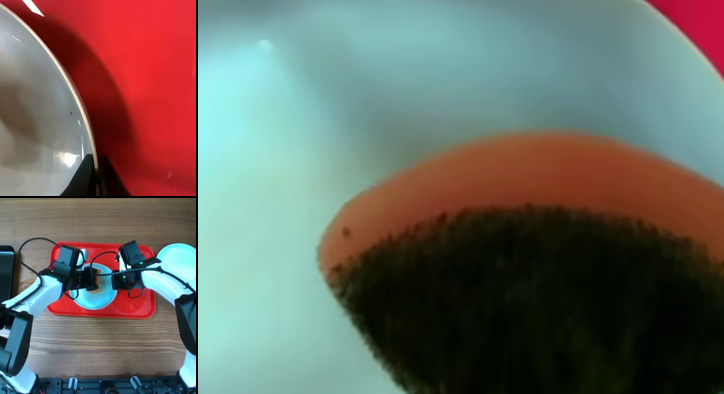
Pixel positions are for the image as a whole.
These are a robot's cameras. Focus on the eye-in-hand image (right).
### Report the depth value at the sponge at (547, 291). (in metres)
0.068 m.

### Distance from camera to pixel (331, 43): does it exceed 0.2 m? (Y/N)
N.

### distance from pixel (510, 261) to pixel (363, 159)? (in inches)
2.3 in.

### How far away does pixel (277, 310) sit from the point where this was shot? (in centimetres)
11.8 cm.

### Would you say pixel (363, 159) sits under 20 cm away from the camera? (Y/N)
Y.

